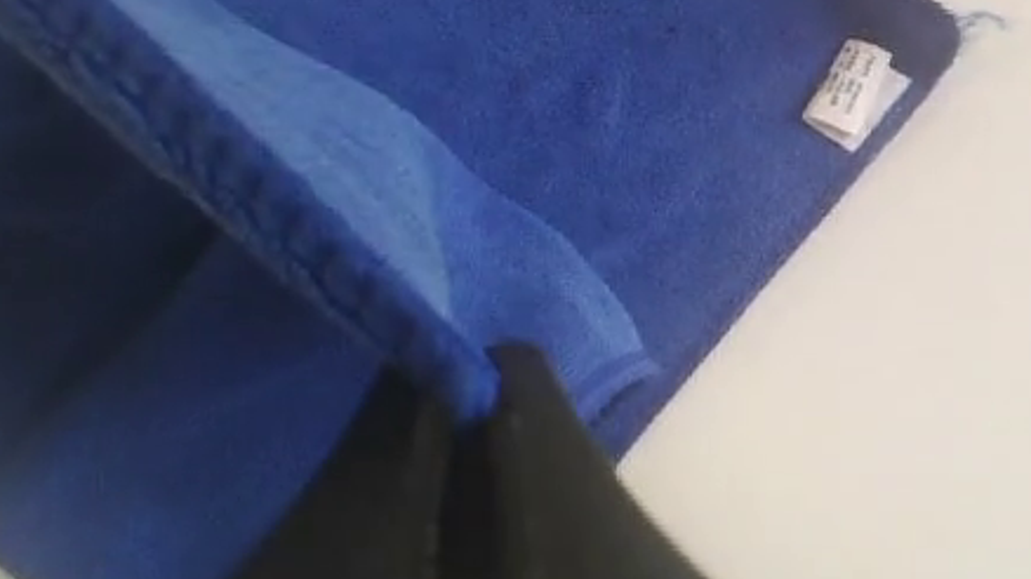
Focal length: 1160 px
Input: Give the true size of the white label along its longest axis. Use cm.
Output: It's 2.9 cm long.
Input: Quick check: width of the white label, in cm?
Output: The white label: about 1.9 cm.
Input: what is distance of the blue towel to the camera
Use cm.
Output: Looks like 34.0 cm.
